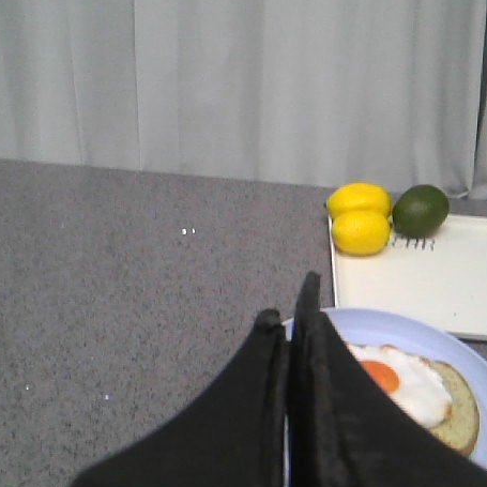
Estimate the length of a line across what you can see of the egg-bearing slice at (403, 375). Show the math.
Actual size ≈ 8.6 cm
Endpoints: (375, 346), (446, 418)
Apparent size = √((446 − 375)² + (418 − 346)²) = 101 px
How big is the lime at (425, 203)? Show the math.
Actual size ≈ 7.8 cm
Endpoints: (401, 233), (439, 188)
Apparent size = √((439 − 401)² + (233 − 188)²) = 59 px
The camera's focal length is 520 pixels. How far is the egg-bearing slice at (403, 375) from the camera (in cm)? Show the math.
Depth = focal length × actual size ÷ apparent size = 520 × 8.6 ÷ 101 = 44.3 cm
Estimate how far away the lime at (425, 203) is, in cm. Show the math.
Depth = focal length × actual size ÷ apparent size = 520 × 7.8 ÷ 59 = 68.7 cm
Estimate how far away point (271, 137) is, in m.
0.804
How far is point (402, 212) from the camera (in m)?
0.690
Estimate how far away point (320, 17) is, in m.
0.718
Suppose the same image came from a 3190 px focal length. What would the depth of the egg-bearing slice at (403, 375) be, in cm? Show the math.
Depth = focal length × actual size ÷ apparent size = 3190 × 8.6 ÷ 101 = 271.6 cm
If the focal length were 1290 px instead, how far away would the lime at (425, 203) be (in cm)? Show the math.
Depth = focal length × actual size ÷ apparent size = 1290 × 7.8 ÷ 59 = 170.5 cm
